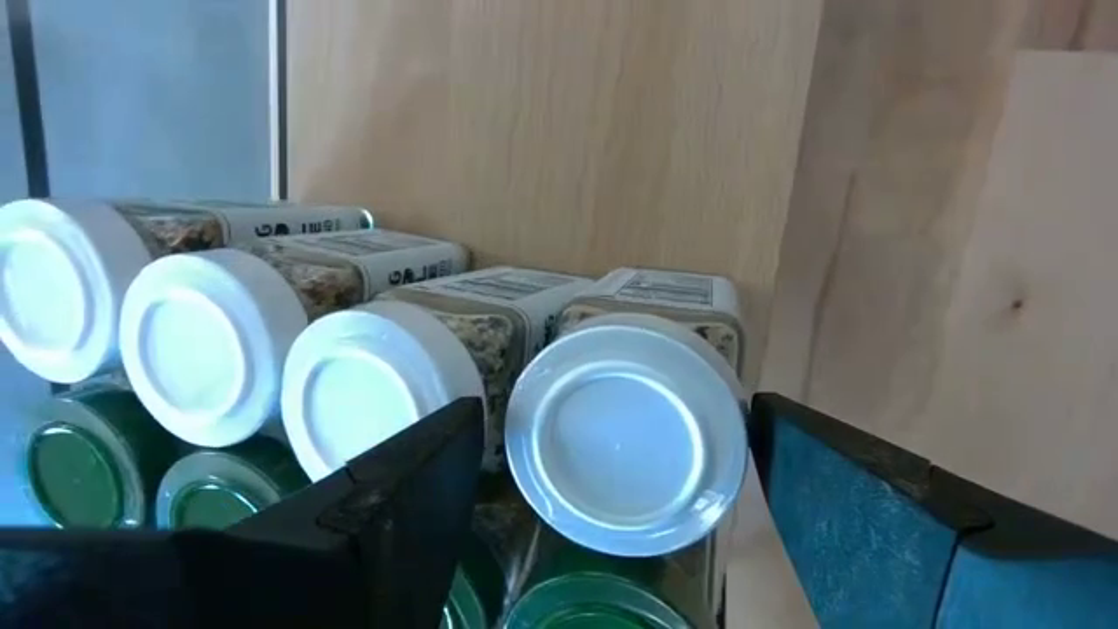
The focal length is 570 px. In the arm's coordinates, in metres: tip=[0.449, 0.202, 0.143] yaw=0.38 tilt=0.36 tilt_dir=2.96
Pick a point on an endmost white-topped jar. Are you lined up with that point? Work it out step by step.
Endmost white-topped jar: at (622, 435)
Going straight down, the gripper lands at: (615, 417)
Gap right in the picture ≈ 0.004 m
Gap up in the picture ≈ 0.000 m
Picture right, in the arm's axes = (cos(yaw), sin(yaw)) = (cos(0.38), sin(0.38)) = (0.929, 0.371)
Picture up, in the arm's axes = (-sin(yaw), cos(yaw)) = (-0.371, 0.929)
Move = gap right × picture right + gap up × picture up = 0.004 × (0.929, 0.371) + 0.000 × (-0.371, 0.929) = (0.004, 0.001) m
Target = tip + move = (0.449, 0.202) + (0.004, 0.001) = (0.453, 0.203) m
Length of the move = √(0.004² + 0.001²) = 0.004 m
Lined up (within 0.02 m)? 0.004 < 0.02, so yes
